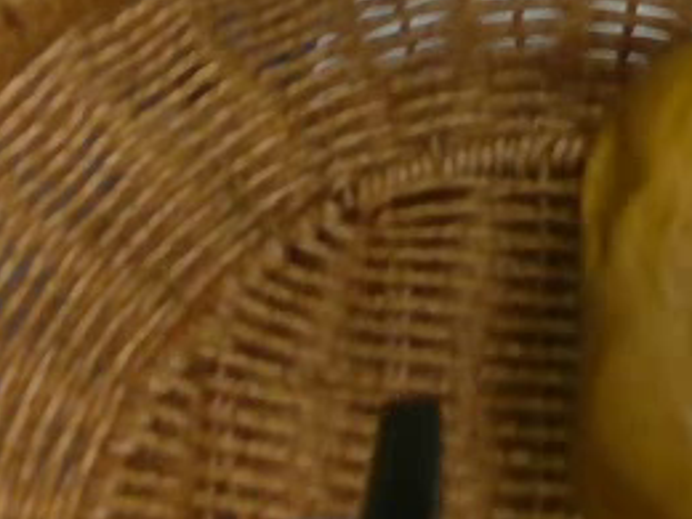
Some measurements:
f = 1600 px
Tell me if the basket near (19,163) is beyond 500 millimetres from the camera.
No.

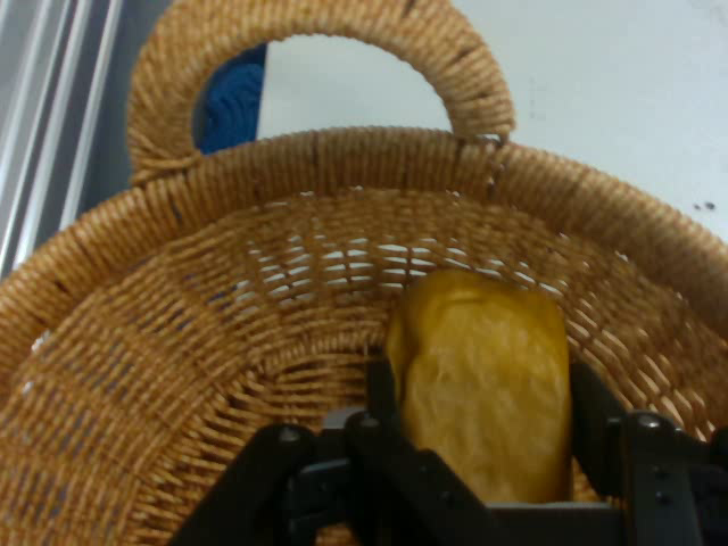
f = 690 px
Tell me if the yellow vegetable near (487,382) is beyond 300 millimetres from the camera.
No.

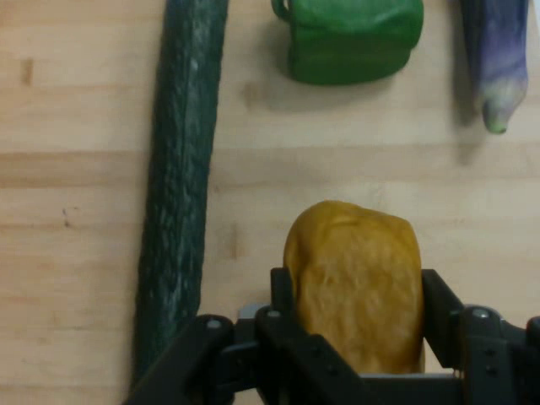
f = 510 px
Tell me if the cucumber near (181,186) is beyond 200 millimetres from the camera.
Yes.

